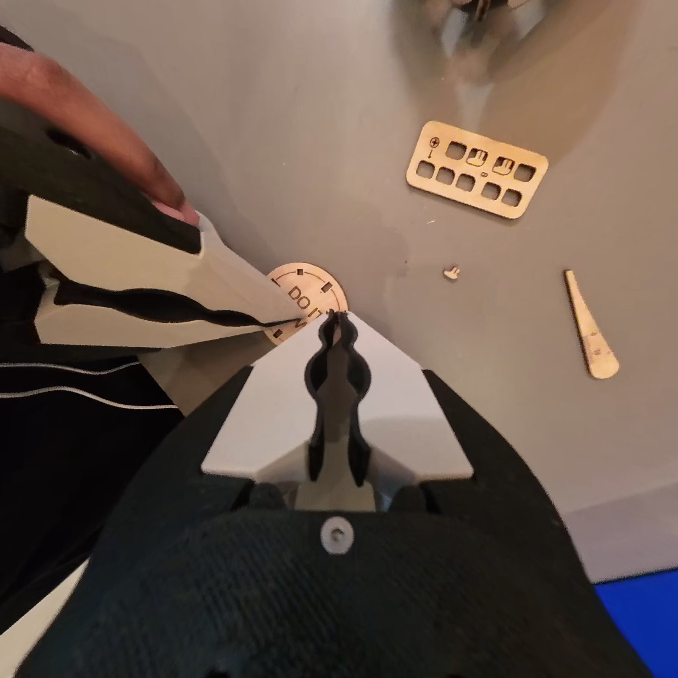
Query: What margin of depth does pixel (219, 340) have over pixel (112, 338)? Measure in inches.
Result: 2.5 inches
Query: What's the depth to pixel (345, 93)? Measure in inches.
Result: 4.9 inches
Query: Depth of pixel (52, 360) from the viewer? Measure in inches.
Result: 4.5 inches
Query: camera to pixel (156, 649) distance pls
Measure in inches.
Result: 1.5 inches
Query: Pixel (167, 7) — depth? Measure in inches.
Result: 4.8 inches
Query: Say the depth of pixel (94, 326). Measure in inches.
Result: 4.2 inches
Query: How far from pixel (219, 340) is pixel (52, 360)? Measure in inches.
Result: 3.0 inches
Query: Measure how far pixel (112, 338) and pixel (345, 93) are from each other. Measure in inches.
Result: 5.6 inches
